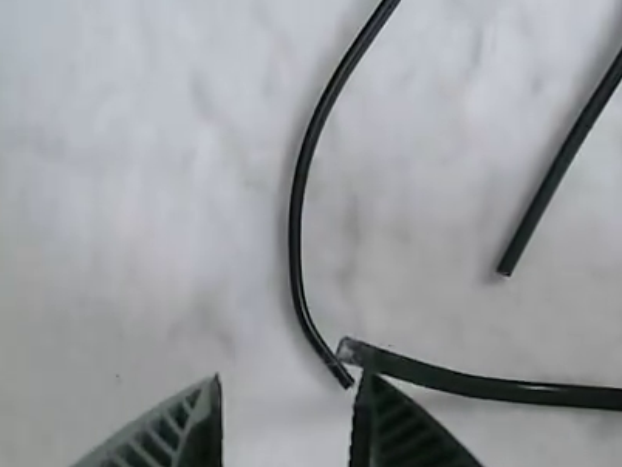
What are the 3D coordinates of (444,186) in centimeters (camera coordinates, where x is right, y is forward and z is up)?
(3.4, 18.1, 1.2)

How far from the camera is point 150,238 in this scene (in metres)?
0.187

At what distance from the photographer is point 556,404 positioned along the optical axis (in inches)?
6.55

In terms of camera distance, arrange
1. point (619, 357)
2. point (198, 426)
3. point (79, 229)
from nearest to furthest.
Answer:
point (198, 426) < point (619, 357) < point (79, 229)

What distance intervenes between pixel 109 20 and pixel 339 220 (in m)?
0.089

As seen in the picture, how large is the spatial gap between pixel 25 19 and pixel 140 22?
0.116 ft

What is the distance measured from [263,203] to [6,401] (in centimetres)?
8.7

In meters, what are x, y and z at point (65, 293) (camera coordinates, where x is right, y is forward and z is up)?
(-0.067, 0.186, -0.016)

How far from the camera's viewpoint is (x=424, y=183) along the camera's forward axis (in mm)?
182

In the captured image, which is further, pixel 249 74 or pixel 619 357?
pixel 249 74

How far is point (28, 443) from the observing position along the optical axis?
0.179 metres

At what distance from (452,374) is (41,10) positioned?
6.08 inches

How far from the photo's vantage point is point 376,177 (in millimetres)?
184

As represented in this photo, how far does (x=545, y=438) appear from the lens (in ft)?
0.546

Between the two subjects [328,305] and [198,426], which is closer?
[198,426]

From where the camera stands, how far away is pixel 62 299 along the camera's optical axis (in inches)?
7.31

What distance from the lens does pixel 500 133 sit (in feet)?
0.599
